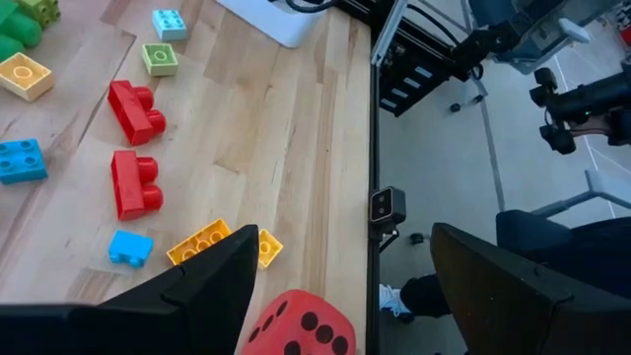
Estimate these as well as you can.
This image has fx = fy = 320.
Question: length the red block @ x=134, y=171 please
I need it in m. Just the number.
Answer: 0.064

